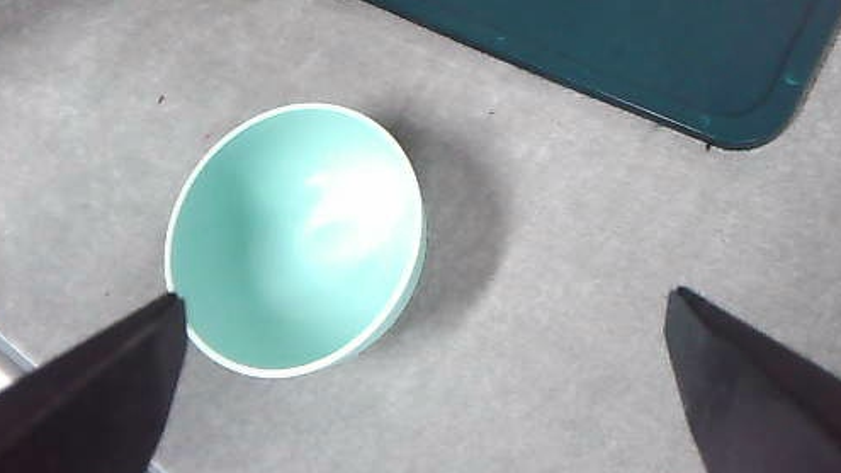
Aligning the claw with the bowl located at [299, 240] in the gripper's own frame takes 0.065 metres to the left and 0.121 metres down.
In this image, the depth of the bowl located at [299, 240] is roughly 0.389 metres.
